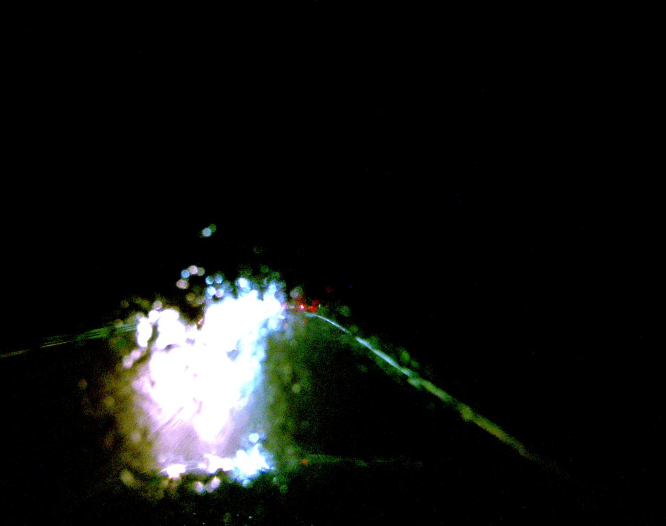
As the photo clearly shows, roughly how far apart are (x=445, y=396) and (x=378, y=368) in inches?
119

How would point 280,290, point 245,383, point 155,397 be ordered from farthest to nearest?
1. point 280,290
2. point 245,383
3. point 155,397

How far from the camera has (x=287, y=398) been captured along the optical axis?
21.2 feet

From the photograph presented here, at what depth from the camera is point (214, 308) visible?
553 inches

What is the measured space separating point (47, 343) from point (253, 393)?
6232 mm

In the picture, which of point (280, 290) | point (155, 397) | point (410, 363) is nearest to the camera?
point (155, 397)

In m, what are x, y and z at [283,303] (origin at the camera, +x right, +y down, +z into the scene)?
(-2.97, 2.38, 24.89)

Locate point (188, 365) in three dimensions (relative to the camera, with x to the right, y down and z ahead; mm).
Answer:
(-4849, 3405, 13547)

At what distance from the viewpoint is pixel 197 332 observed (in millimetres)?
13856

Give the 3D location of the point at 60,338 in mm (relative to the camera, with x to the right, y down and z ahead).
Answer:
(-6743, 1811, 9723)

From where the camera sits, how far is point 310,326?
2494 centimetres

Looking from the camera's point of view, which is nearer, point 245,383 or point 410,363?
point 245,383

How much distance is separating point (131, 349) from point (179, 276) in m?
29.1

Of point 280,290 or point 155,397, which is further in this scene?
point 280,290

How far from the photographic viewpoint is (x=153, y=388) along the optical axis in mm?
7036

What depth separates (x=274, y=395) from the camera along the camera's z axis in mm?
6604

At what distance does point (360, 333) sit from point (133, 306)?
796cm

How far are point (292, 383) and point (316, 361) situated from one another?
272cm

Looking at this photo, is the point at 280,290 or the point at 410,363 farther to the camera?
the point at 280,290

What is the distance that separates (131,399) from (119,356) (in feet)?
18.6

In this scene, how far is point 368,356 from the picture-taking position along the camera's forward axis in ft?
35.7

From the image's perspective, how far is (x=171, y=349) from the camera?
43.7 feet

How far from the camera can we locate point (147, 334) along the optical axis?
16.7 meters
